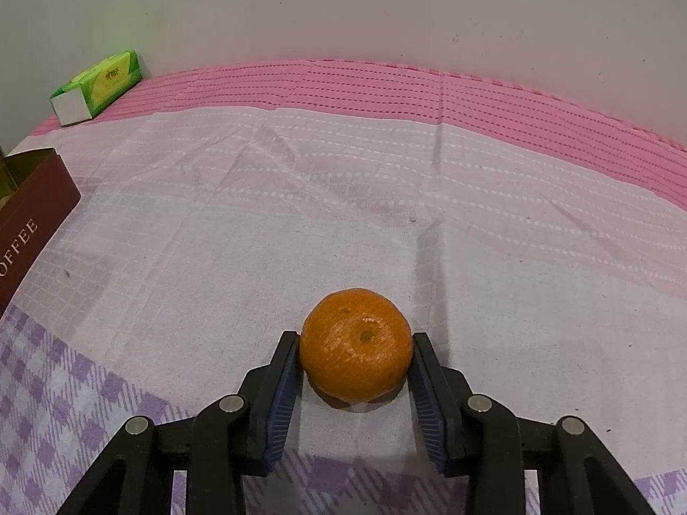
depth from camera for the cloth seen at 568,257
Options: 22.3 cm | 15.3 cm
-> 15.3 cm
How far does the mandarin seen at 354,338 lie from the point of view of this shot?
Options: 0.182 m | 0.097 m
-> 0.097 m
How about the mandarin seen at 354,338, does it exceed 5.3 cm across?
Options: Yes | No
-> No
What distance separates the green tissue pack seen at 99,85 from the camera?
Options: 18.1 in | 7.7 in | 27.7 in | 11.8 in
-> 11.8 in
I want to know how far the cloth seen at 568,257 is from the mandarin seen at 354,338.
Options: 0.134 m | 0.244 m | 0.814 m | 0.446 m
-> 0.134 m
